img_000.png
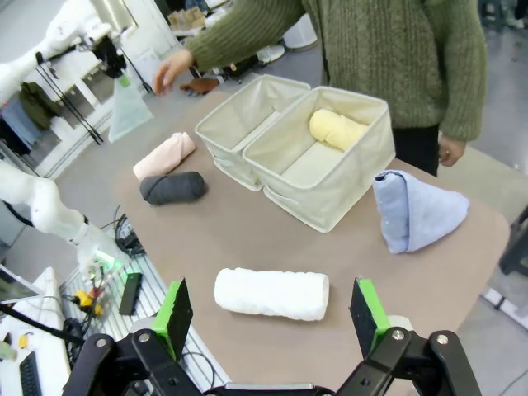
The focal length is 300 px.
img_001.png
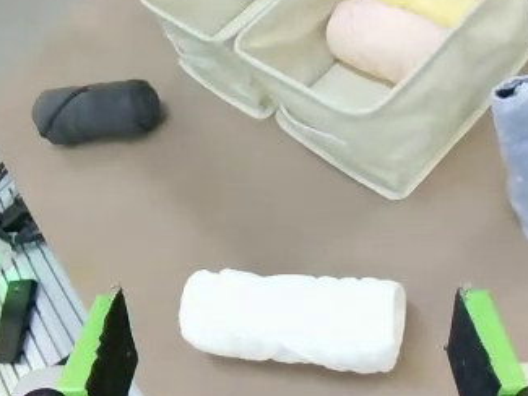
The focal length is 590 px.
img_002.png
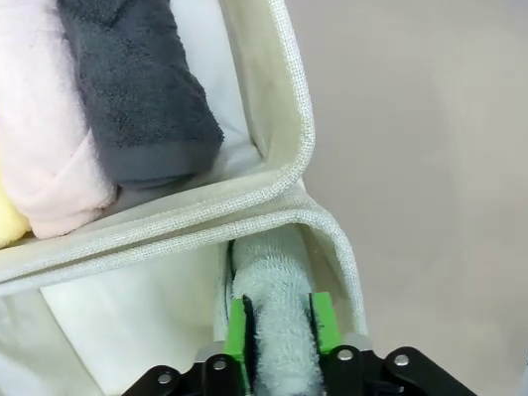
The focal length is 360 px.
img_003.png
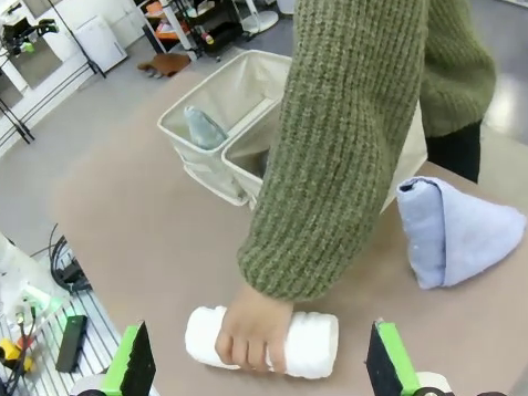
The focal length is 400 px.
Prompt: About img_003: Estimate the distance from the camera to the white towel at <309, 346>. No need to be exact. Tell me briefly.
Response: About 46 centimetres from the camera.

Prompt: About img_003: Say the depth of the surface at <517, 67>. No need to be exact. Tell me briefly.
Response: Roughly 201 centimetres.

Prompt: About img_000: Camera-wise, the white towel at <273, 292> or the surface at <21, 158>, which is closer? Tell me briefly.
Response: The white towel at <273, 292>.

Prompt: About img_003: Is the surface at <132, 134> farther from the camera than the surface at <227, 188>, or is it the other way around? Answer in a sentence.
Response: That would be the surface at <132, 134>.

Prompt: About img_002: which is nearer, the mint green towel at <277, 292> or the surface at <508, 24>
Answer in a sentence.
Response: The mint green towel at <277, 292> is closest.

